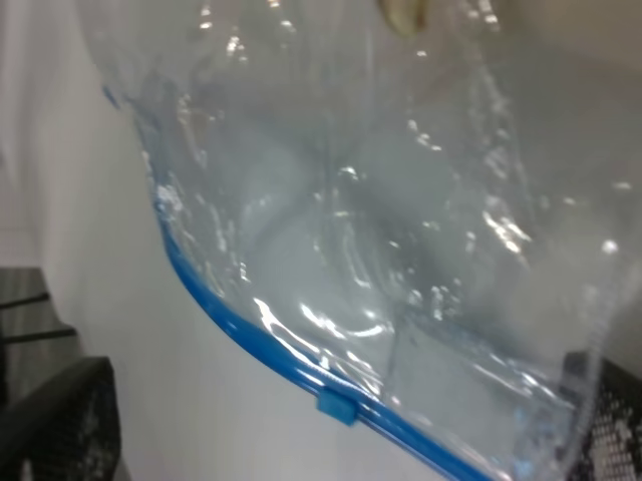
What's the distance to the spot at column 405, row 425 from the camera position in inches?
around 5.8 inches
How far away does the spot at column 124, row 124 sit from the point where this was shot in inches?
around 15.2 inches
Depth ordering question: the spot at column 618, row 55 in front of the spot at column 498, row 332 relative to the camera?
yes
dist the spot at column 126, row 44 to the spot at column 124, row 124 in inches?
around 1.9 inches
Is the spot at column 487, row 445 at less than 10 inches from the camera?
yes
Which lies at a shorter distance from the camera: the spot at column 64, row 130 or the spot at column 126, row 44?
the spot at column 126, row 44
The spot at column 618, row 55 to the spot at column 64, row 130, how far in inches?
around 18.8 inches
